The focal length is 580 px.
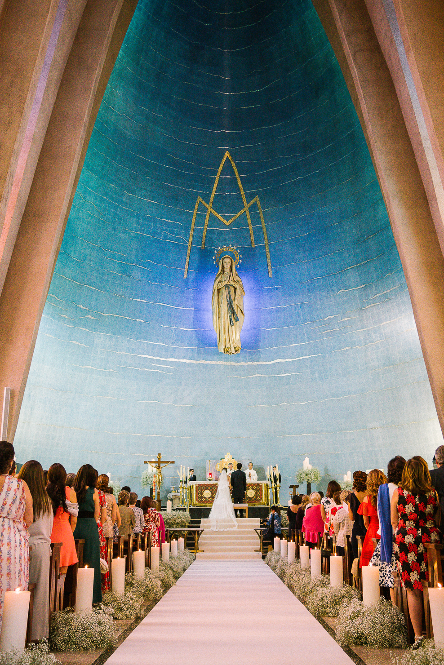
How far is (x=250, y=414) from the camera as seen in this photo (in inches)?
687

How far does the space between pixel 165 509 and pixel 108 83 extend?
1131 cm

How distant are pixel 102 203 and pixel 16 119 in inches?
351

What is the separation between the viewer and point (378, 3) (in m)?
10.1

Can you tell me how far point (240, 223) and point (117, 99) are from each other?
520 cm

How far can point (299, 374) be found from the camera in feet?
55.7

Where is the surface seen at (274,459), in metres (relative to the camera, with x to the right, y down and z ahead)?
(1.54, 3.71, 16.86)

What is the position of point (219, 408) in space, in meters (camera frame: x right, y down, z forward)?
(-0.09, 2.29, 17.57)

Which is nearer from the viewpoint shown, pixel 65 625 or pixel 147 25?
pixel 65 625

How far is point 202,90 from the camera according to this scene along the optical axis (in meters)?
17.7

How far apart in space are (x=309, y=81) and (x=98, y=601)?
1499 centimetres

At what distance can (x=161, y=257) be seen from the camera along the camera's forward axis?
57.4 ft

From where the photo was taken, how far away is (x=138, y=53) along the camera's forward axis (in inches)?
624

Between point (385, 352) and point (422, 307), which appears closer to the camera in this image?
point (422, 307)

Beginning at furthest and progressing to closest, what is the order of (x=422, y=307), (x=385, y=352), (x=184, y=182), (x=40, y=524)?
(x=184, y=182) → (x=385, y=352) → (x=422, y=307) → (x=40, y=524)

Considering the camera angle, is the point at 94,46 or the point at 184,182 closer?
the point at 94,46

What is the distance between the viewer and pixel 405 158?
10.3m

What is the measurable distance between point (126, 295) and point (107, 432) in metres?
3.88

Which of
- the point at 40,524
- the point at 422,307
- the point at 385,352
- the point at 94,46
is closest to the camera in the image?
the point at 40,524

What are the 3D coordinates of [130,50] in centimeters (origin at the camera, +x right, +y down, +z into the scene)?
(-242, -749, 1559)

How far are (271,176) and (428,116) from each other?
10.9m

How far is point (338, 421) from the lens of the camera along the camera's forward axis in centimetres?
1569

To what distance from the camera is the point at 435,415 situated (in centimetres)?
1236
